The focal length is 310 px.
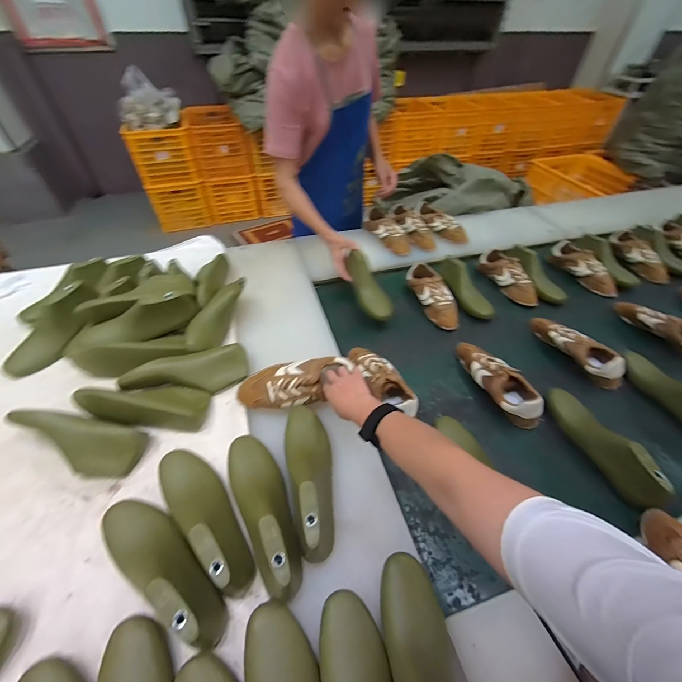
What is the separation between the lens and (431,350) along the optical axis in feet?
2.76

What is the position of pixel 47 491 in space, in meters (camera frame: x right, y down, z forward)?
(-0.524, 0.269, 0.557)

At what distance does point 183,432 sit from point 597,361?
3.241 ft

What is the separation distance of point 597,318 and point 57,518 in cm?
135.2

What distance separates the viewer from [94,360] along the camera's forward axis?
2.227ft

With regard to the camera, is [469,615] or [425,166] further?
[425,166]

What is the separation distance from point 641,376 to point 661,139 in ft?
6.69

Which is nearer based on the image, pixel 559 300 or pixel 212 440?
pixel 212 440

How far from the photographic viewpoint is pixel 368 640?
39.8cm

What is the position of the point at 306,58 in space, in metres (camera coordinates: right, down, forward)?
(-0.086, -0.705, 0.779)

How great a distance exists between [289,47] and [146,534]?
3.573 ft

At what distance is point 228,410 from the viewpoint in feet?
2.10

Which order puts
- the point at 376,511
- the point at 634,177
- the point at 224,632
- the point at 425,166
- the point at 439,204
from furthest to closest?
1. the point at 634,177
2. the point at 425,166
3. the point at 439,204
4. the point at 376,511
5. the point at 224,632

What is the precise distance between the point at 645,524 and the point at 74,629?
34.55 inches

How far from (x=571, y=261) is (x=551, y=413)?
66.8 cm

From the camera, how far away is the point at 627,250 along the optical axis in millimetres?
1157

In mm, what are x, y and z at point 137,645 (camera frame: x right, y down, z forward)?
(-257, 385, 395)

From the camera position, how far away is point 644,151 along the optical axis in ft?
6.45

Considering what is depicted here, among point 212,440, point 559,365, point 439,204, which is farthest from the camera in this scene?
point 439,204

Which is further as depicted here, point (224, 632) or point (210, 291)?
point (210, 291)

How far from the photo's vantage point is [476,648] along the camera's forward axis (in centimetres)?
42.3

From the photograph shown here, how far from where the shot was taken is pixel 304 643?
404 millimetres

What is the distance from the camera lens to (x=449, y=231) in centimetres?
111.7
